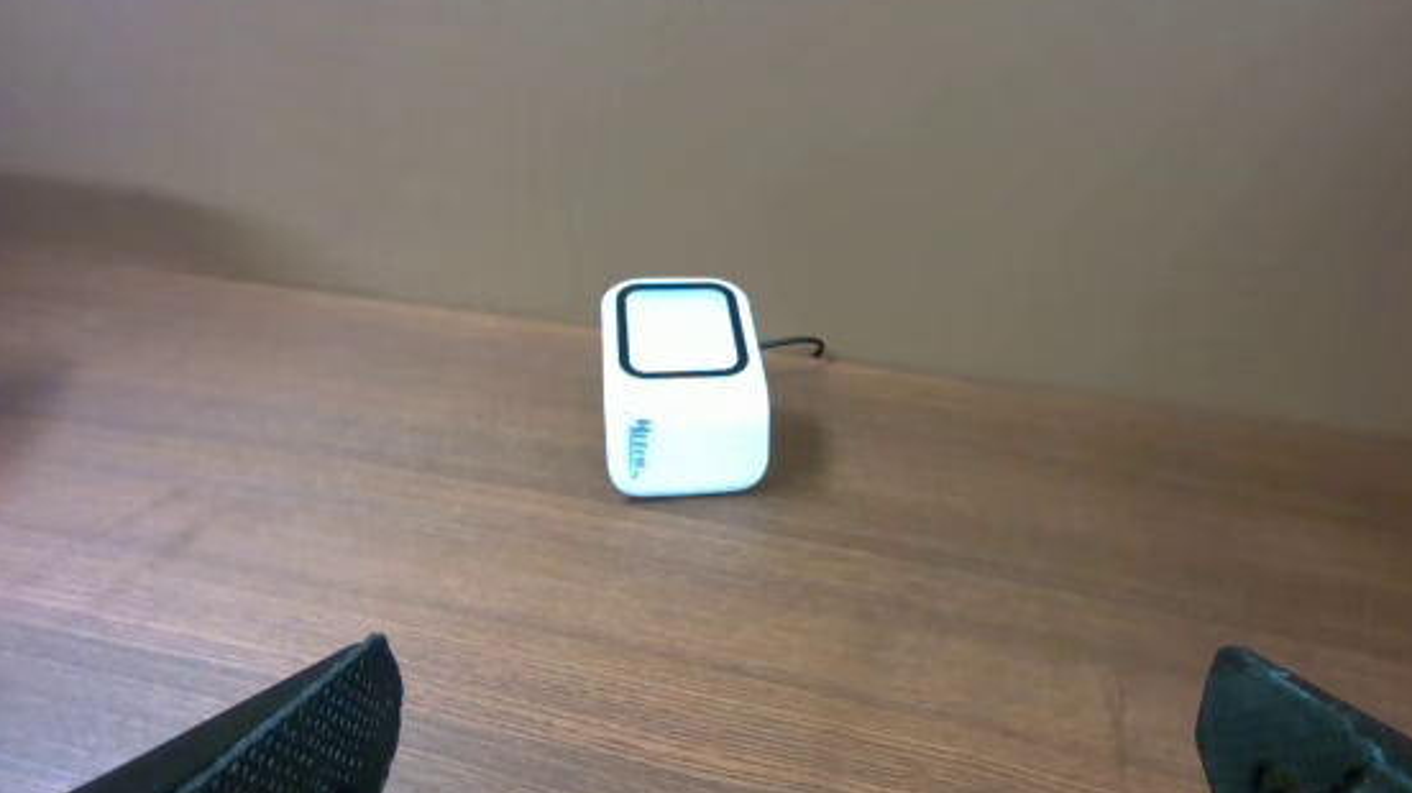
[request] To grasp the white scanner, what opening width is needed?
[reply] about 8.7 cm
